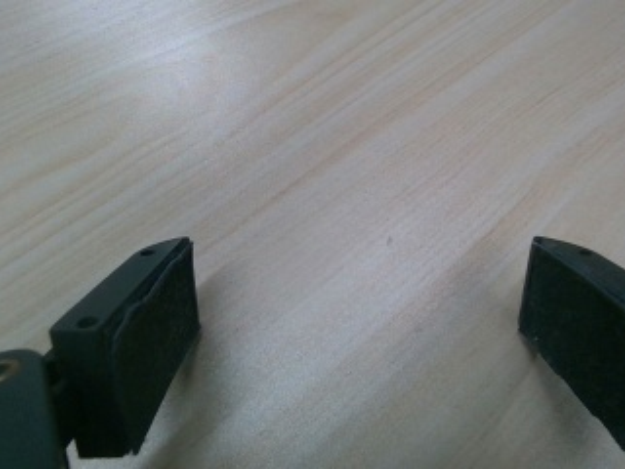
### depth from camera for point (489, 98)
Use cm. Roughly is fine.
Looks like 14 centimetres.

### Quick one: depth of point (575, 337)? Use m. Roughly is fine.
Depth: 0.08 metres.

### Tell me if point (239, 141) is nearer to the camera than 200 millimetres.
yes

